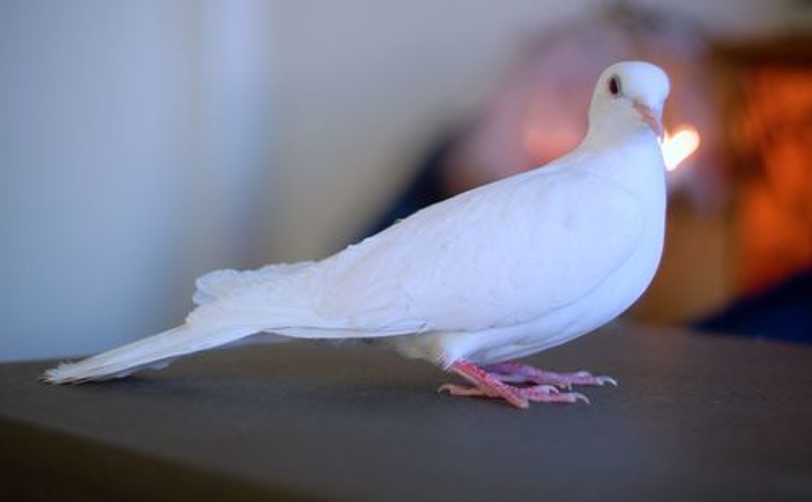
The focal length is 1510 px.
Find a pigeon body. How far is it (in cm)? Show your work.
Position in the image: (463, 262)
Edges: (49, 379), (663, 189)
Size in the image = √((663 - 49)² + (379 - 189)²) = 643 px
Actual size ≈ 27.5 cm
Distance from the camera = focal length · actual size / size in the image = 1510 · 27.5 / 643 = 64.6 cm
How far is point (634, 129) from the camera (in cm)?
69.0
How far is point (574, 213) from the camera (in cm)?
64.7
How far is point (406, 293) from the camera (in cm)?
63.6
